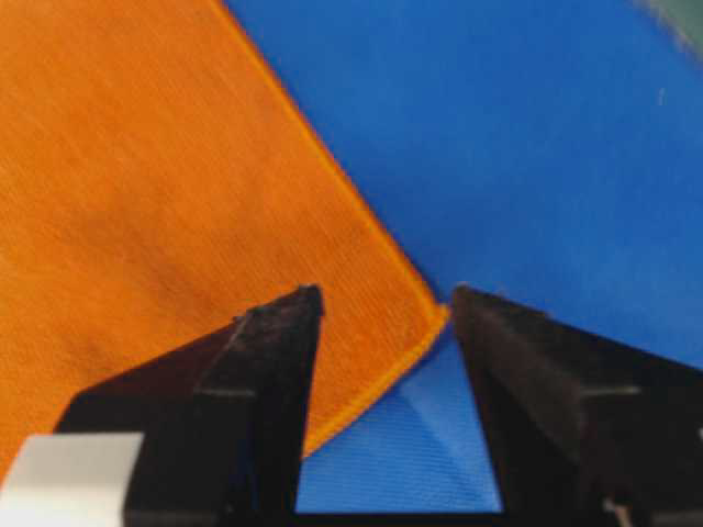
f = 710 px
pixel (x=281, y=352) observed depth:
4.2 in
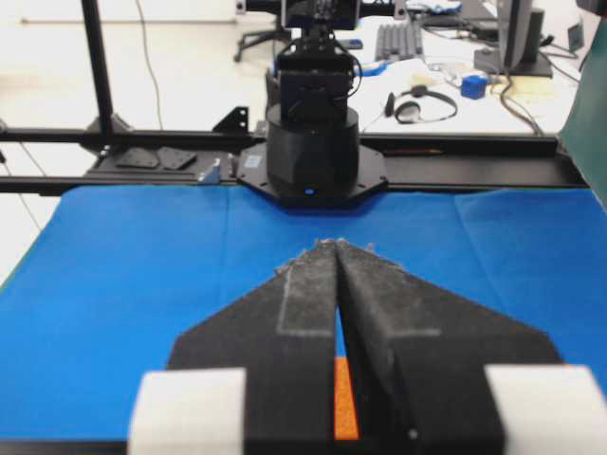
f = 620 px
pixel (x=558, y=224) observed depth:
26.4 in
